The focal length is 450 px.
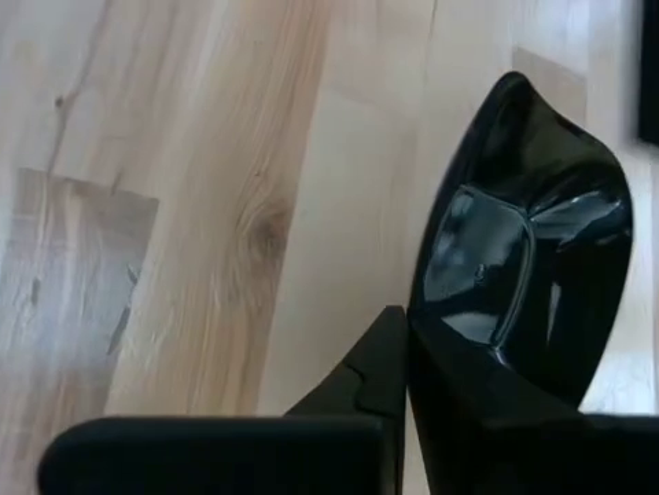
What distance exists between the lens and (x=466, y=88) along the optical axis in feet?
0.64

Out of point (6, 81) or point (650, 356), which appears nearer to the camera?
point (6, 81)

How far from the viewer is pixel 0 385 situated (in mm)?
130

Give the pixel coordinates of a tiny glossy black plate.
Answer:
[521,261]

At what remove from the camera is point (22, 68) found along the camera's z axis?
146mm

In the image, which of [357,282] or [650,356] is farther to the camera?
[650,356]

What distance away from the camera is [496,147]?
0.12 m

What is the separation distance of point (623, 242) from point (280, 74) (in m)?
0.13

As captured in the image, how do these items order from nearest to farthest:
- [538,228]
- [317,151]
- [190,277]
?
[538,228]
[190,277]
[317,151]

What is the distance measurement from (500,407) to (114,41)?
0.16m

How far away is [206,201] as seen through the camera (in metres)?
0.15

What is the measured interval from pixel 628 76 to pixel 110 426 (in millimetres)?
282

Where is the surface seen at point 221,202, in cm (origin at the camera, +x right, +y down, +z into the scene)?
(-3.6, -1.5, 15.5)

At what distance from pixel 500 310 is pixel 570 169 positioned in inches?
1.76

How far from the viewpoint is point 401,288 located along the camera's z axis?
0.17 meters

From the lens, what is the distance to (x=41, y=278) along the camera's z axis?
0.449ft

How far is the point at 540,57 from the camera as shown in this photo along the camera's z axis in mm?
211

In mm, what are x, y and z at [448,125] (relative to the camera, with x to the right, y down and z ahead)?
(51, -52, 188)
